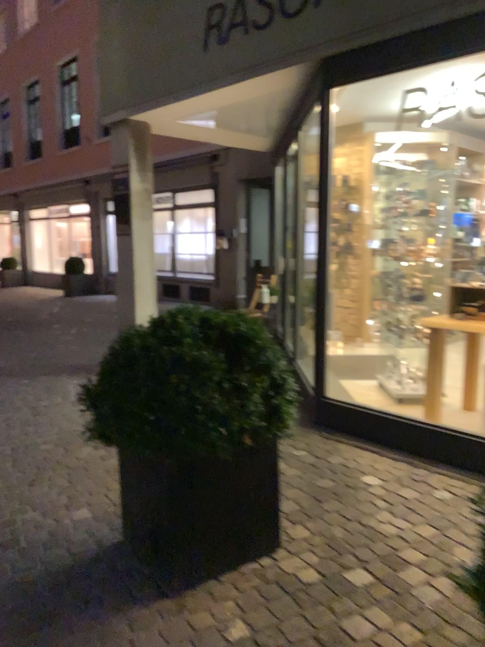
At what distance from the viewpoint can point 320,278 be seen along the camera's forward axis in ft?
11.7

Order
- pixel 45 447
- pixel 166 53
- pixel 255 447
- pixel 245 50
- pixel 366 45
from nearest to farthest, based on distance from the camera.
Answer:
pixel 255 447 → pixel 366 45 → pixel 45 447 → pixel 245 50 → pixel 166 53

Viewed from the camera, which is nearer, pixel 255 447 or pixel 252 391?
pixel 252 391

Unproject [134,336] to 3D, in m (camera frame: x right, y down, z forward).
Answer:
(-0.41, 0.07, 2.05)

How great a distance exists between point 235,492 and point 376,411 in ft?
5.09

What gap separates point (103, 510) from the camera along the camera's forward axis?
2605mm

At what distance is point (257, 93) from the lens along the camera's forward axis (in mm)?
4121

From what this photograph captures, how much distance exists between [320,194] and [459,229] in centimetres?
111

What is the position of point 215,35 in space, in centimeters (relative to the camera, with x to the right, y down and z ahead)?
(-19, -204, 395)

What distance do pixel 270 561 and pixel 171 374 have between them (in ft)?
2.95

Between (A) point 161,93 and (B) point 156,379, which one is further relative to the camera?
(A) point 161,93

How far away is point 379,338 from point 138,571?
293 cm

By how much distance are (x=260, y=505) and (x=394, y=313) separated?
2.53 meters

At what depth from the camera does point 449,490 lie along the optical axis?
8.96 feet

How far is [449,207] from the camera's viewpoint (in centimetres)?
398

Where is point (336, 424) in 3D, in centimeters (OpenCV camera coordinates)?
(64, 73, 368)

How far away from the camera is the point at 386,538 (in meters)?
2.31

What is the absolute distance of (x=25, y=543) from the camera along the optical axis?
2.35 m

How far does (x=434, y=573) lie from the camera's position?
6.79ft

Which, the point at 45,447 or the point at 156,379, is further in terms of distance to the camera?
the point at 45,447

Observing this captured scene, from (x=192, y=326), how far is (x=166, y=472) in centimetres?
54

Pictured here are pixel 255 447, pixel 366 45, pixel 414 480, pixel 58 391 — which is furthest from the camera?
pixel 58 391

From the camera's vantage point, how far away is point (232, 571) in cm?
210
